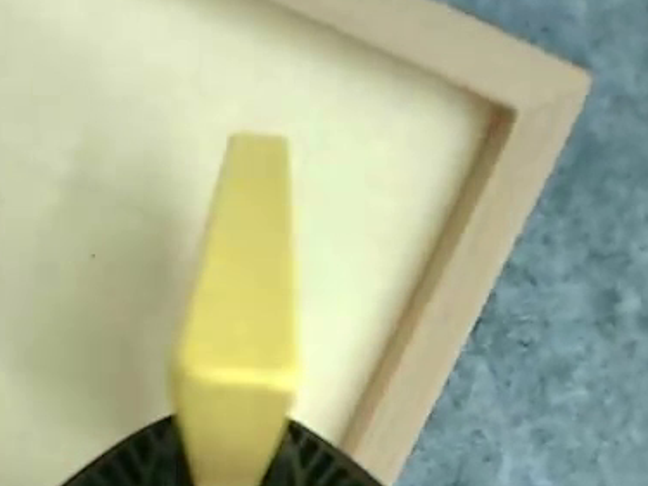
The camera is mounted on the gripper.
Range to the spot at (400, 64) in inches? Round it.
5 inches

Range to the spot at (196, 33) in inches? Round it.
5 inches

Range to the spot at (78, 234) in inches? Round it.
5 inches

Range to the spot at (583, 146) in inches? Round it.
6 inches

